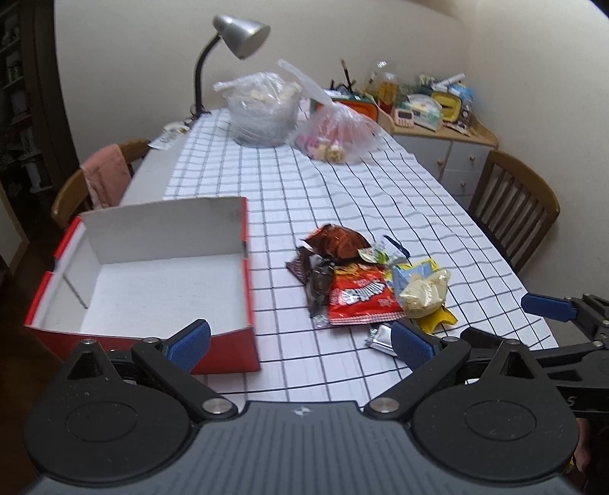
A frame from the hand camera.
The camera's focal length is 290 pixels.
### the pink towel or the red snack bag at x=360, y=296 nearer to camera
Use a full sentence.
Checking the pink towel against the red snack bag at x=360, y=296, the one with less depth is the red snack bag.

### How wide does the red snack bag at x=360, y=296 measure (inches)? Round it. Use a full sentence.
The breadth of the red snack bag at x=360, y=296 is about 3 inches.

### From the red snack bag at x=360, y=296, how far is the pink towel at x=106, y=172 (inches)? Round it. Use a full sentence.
Between the red snack bag at x=360, y=296 and the pink towel at x=106, y=172, the distance is 31 inches.

